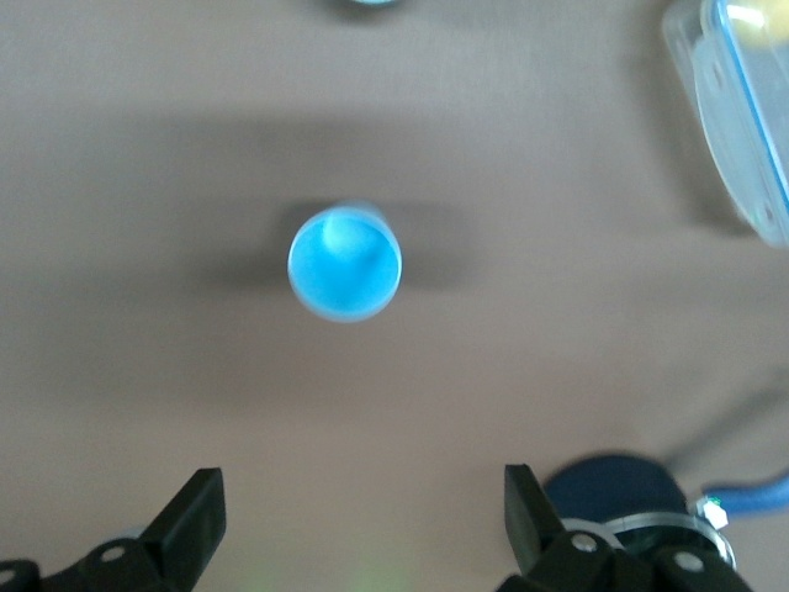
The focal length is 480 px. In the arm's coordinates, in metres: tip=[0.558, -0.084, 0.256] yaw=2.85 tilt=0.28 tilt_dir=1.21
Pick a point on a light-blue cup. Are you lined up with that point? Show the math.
Light-blue cup: at (343, 259)
Where the gripper would land: (385, 271)
Offset right in the image ≈ -0.036 m
Offset up in the image ≈ -0.005 m (measured in the arm's xy plane; from this camera angle, the point appears above the landing spot)
Image right, in the arm's axes = (cos(yaw), sin(yaw)) = (cos(2.85), sin(2.85)) = (-0.958, 0.287)
Image up, in the arm's axes = (-sin(yaw), cos(yaw)) = (-0.287, -0.958)
Move = offset right × image right + offset up × image up = -0.036 × (-0.958, 0.287) + (-0.005) × (-0.287, -0.958) = (0.036, -0.006) m
Target = tip + move = (0.558, -0.084) + (0.036, -0.006) = (0.594, -0.090) m
Distance to move = √(0.036² + (-0.006)²) = 0.036 m
Lined up (within 0.02 m)? 0.036 ≥ 0.02, so no
